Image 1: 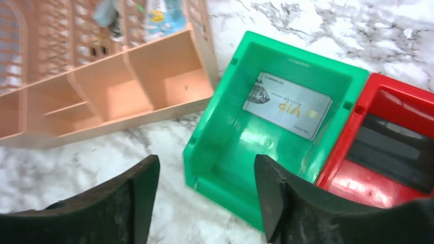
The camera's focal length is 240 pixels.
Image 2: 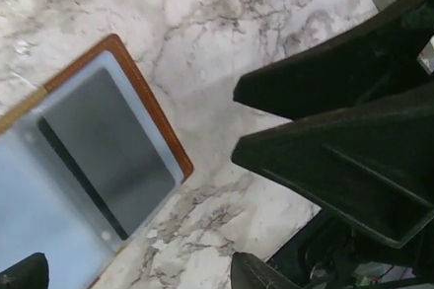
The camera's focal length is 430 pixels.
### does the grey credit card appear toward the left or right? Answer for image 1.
right

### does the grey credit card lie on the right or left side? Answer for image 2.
left

